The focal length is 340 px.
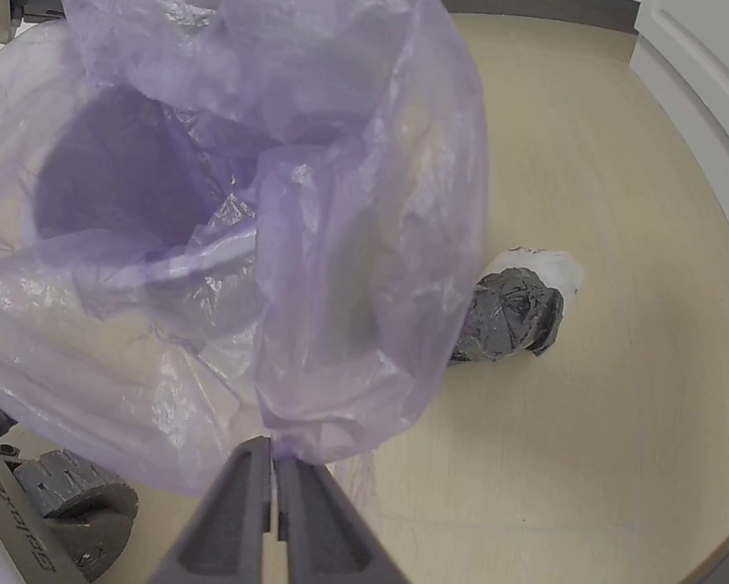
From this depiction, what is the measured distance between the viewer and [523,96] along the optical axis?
53.6 centimetres

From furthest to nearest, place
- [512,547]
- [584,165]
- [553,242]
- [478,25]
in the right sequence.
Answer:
[478,25], [584,165], [553,242], [512,547]

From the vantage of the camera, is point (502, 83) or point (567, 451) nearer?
point (567, 451)

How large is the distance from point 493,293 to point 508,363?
0.324 ft

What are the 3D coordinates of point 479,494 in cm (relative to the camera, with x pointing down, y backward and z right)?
(17.1, -28.2, 10.6)

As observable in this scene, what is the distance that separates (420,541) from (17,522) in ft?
0.939

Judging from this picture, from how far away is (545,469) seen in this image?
0.289 meters

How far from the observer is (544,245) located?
0.395 meters

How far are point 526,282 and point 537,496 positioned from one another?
184 mm

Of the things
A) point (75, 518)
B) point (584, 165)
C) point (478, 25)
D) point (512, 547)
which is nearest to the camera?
point (75, 518)

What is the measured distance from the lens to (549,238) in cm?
40.0

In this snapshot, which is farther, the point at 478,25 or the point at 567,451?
the point at 478,25

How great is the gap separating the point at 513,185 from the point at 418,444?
334 mm

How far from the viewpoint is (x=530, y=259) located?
1.003 feet

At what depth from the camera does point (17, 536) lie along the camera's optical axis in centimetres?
9.1

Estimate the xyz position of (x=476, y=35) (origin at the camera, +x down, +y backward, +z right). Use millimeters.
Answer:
(-549, -657, 280)

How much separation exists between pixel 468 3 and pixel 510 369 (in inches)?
33.71

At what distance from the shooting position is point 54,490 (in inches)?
6.36

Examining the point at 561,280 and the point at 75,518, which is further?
the point at 561,280

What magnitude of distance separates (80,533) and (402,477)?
25.5 cm

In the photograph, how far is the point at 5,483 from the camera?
0.112 metres

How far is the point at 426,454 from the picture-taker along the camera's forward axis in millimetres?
298

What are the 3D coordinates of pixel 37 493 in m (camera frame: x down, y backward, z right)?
(0.150, -0.151, -0.213)
